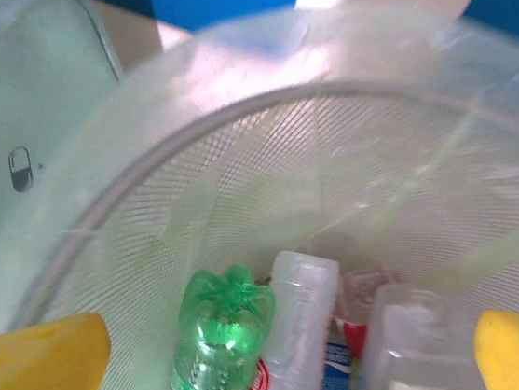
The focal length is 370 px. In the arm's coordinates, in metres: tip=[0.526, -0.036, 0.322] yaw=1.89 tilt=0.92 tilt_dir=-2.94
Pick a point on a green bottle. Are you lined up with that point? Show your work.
Green bottle: at (219, 335)
Spot straight below the gripper: (254, 359)
Error right in the image ≈ -0.023 m
Error up in the image ≈ 0.013 m
Image right, in the arm's axes = (cos(yaw), sin(yaw)) = (cos(1.89), sin(1.89)) = (-0.314, 0.949)
Image up, in the arm's axes = (-sin(yaw), cos(yaw)) = (-0.949, -0.314)
Move = error right · image right + error up · image up = -0.023 · (-0.314, 0.949) + 0.013 · (-0.949, -0.314) = (-0.005, -0.026) m
Target = tip + move = (0.526, -0.036) + (-0.005, -0.026) = (0.521, -0.062) m
Length of the move = √((-0.005)² + (-0.026)²) = 0.026 m
Lined up (within 0.02 m)? 0.026 ≥ 0.02, so no
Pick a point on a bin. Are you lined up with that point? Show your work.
Bin: at (359, 158)
Spot straight below the gripper: (254, 359)
Error right in the image ≈ 0.048 m
Error up in the image ≈ 0.098 m
Image right, in the arm's axes = (cos(yaw), sin(yaw)) = (cos(1.89), sin(1.89)) = (-0.314, 0.949)
Image up, in the arm's axes = (-sin(yaw), cos(yaw)) = (-0.949, -0.314)
Move = error right · image right + error up · image up = 0.048 · (-0.314, 0.949) + 0.098 · (-0.949, -0.314) = (-0.108, 0.015) m
Target = tip + move = (0.526, -0.036) + (-0.108, 0.015) = (0.418, -0.021) m
Length of the move = √((-0.108)² + 0.015²) = 0.109 m
Lined up (within 0.02 m)? 0.109 ≥ 0.02, so no
